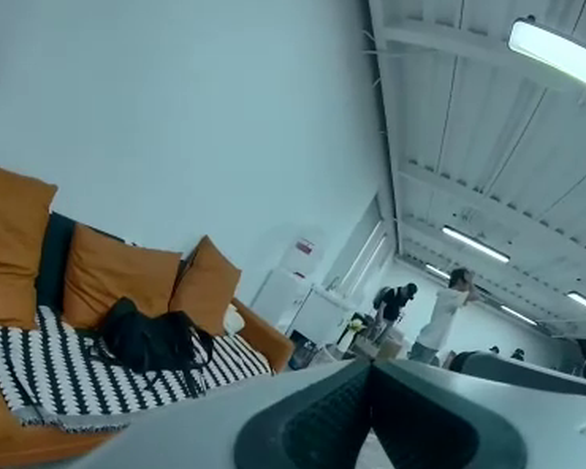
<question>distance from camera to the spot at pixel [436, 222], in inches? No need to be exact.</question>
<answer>157 inches</answer>
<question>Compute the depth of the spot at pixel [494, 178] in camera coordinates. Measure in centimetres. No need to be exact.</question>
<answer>202 centimetres</answer>
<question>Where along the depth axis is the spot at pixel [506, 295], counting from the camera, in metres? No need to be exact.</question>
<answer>4.04 metres</answer>
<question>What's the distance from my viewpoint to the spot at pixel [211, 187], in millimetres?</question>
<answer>1373 millimetres</answer>
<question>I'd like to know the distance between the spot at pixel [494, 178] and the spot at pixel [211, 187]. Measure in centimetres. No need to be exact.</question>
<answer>280 centimetres</answer>
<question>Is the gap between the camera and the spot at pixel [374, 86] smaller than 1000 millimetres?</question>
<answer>no</answer>
